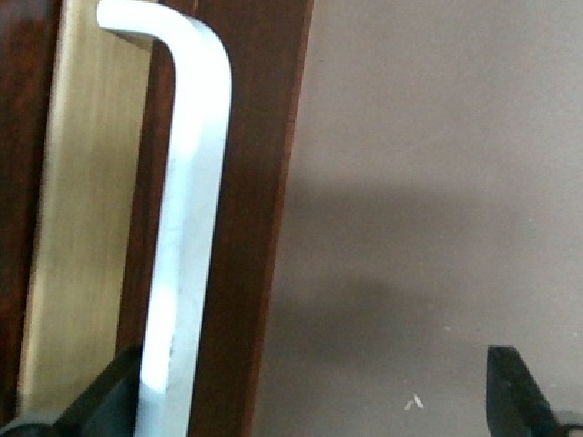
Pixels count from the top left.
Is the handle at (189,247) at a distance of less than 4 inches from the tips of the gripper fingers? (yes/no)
Yes.
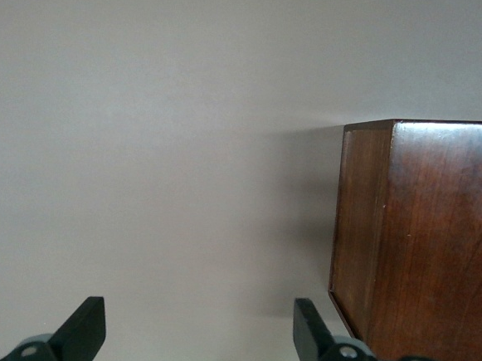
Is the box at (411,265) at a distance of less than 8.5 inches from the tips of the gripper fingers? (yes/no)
No.
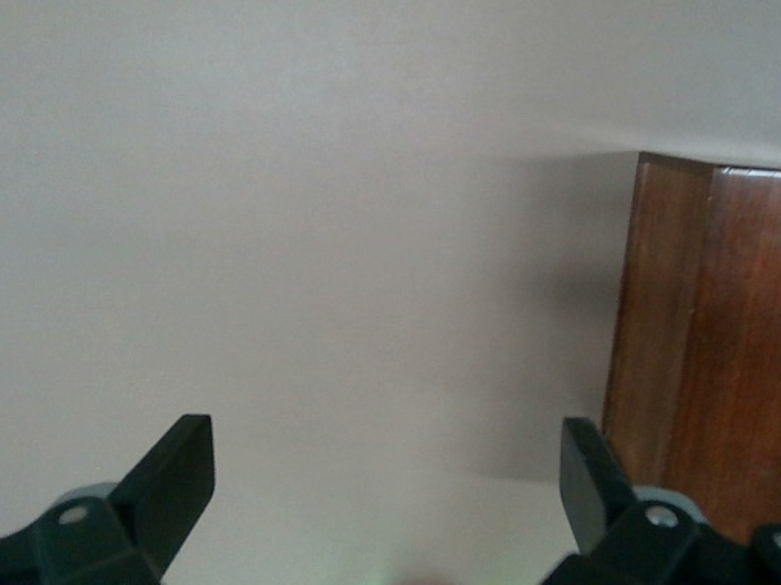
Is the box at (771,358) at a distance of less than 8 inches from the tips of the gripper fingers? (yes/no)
No.
